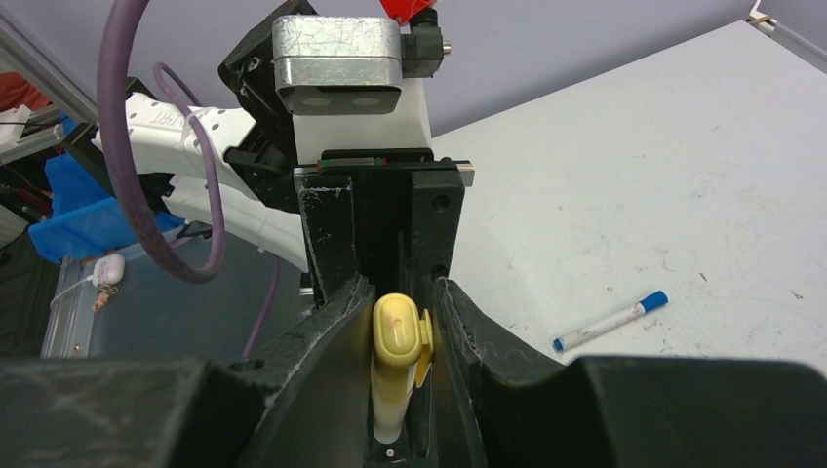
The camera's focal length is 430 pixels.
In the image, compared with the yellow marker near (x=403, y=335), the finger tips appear higher.
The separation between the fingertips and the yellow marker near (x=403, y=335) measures 3.1 centimetres.
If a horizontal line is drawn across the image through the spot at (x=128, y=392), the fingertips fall above it.
